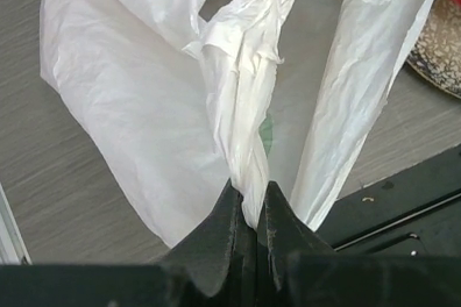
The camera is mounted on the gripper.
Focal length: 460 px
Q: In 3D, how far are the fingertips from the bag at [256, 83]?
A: 0.033 meters
